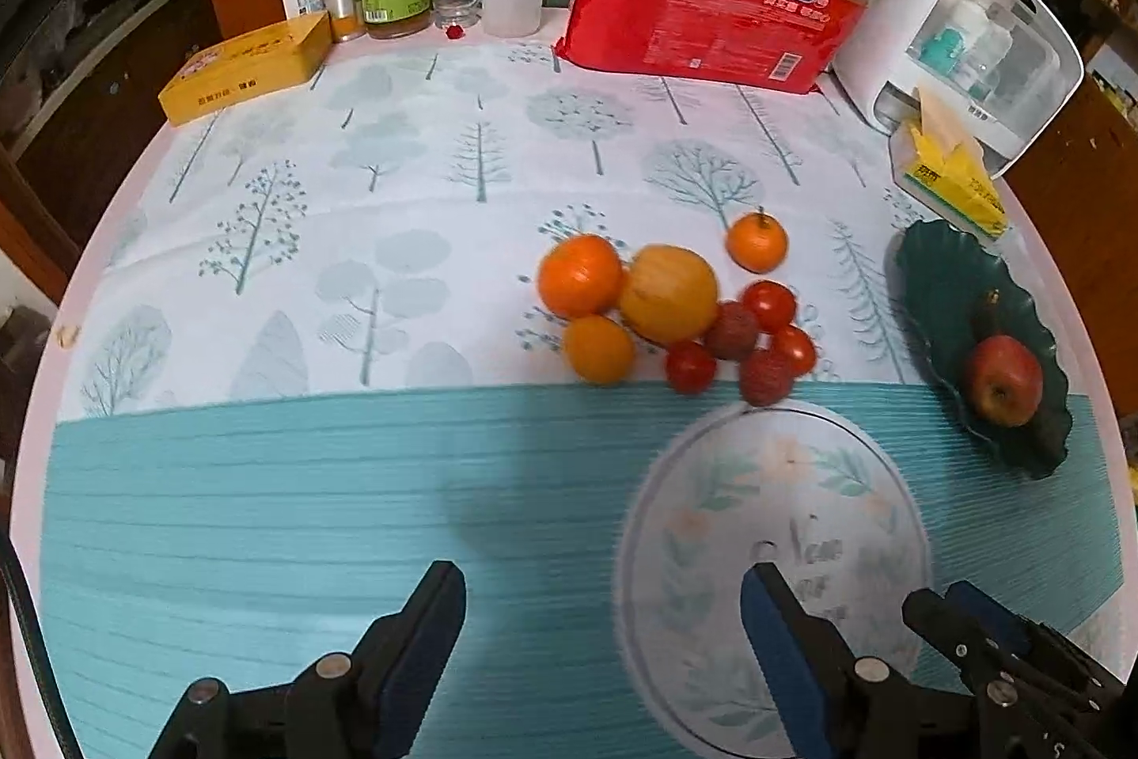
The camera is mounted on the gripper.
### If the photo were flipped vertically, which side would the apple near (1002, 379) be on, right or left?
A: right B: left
A

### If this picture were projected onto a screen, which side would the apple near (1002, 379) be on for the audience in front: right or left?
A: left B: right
B

